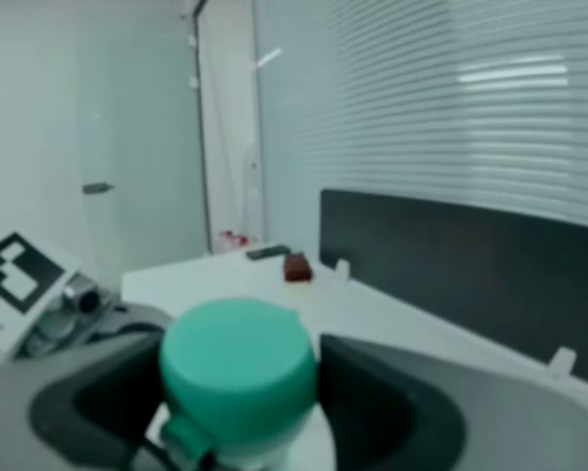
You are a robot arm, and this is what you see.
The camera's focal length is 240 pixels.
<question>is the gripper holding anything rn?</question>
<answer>Yes, it has a container with a teal-green cap between its two fingers.</answer>
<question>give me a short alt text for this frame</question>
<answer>Wrist camera view of a robot gripper at a white table in a room with frosted glass and blinds.</answer>
<question>how much behind the teal lid near (x=236, y=371) is pixel (x=299, y=265)
No need to be exact.</question>
<answer>67 centimeters</answer>
<question>I'd like to know which is nearer the camera: pixel (x=216, y=34) or pixel (x=296, y=260).</question>
<answer>pixel (x=296, y=260)</answer>
<question>Between pixel (x=299, y=265) and the teal lid near (x=236, y=371), what's the distance? No need to be exact.</question>
<answer>67 centimeters</answer>
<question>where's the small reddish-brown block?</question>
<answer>It's on the white table, next to a flat dark object and near the dark divider panel.</answer>
